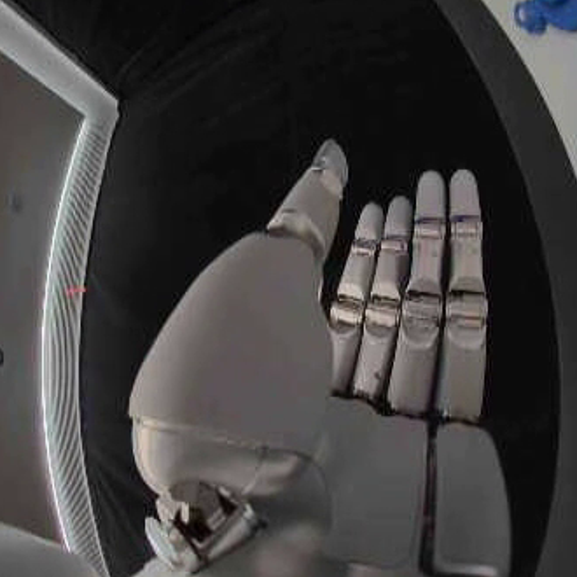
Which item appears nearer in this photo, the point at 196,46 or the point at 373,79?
the point at 373,79

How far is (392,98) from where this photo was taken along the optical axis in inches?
22.29

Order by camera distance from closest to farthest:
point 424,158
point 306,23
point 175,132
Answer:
point 424,158, point 306,23, point 175,132

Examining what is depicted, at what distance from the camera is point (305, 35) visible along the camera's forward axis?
0.705 m

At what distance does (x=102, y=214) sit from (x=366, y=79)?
144.0 centimetres

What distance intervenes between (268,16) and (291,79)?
0.419m

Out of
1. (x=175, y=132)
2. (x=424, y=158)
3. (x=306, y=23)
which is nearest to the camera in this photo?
(x=424, y=158)

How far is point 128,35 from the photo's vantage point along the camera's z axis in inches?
34.68

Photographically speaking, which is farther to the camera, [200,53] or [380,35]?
[200,53]

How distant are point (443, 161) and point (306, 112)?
17.00 inches

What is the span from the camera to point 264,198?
0.696m

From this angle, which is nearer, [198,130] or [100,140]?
[198,130]

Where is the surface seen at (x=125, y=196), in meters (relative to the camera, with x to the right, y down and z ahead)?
(-0.850, -0.358, 1.026)

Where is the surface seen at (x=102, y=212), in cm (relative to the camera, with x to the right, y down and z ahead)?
(-109.2, -32.5, 111.7)

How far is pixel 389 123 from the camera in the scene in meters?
0.567

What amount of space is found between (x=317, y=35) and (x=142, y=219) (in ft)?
3.131

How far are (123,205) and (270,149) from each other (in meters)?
0.848

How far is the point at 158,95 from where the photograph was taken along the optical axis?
41.20 inches

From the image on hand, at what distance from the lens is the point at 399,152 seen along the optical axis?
551 millimetres

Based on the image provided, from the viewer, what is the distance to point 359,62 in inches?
24.22

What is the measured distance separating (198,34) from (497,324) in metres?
1.682

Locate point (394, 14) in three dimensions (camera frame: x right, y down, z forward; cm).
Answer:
(38.2, -79.0, 57.2)

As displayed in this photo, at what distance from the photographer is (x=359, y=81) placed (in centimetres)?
61.1
